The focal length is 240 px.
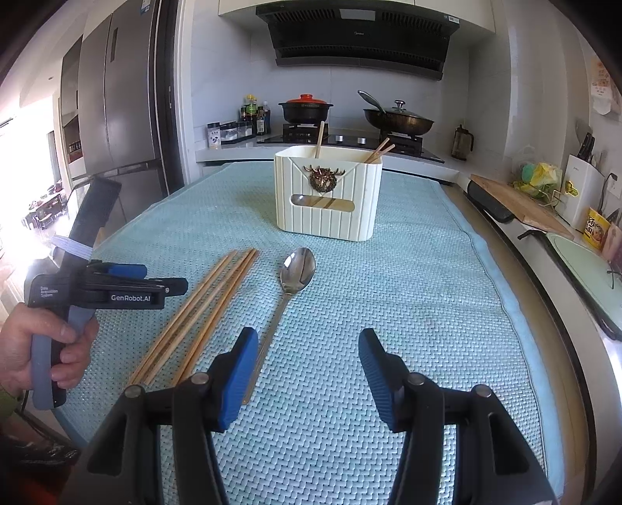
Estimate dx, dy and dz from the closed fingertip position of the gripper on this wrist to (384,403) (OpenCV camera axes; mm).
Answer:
(26, 11, -58)

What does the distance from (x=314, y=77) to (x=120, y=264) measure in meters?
1.319

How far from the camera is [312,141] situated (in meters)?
0.868

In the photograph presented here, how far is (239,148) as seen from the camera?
0.792 meters

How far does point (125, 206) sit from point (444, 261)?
1448 millimetres

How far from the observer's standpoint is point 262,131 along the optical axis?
113.8cm

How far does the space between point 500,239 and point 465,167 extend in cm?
52.2

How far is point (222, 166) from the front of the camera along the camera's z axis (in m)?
0.777

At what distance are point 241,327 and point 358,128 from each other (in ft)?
4.179

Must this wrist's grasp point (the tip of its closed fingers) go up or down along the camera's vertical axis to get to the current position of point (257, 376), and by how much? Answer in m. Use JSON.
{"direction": "down", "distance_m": 0.055}

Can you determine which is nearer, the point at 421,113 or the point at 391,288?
the point at 391,288

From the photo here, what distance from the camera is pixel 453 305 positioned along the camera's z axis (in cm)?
25.4

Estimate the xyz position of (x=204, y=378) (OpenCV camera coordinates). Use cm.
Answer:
(-3.7, 3.9, 7.3)

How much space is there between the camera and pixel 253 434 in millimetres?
144

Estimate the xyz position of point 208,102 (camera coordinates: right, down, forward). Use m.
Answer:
(-0.431, -0.726, 0.788)

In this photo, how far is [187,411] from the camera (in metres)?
0.057

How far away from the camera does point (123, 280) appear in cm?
15.3

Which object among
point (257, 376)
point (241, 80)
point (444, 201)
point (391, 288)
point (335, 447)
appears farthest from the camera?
point (241, 80)

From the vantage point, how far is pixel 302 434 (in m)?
0.146

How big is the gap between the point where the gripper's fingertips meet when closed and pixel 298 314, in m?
0.117

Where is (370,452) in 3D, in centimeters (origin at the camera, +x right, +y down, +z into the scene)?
(4.6, 13.4, 13.1)

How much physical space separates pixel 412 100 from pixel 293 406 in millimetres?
1400

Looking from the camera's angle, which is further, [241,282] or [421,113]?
[421,113]

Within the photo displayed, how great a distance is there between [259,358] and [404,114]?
0.951 meters

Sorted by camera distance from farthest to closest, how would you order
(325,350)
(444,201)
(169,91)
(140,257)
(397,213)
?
(169,91), (444,201), (397,213), (140,257), (325,350)

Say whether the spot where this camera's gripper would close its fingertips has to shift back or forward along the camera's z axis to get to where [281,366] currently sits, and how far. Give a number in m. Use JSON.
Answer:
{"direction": "forward", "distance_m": 0.067}
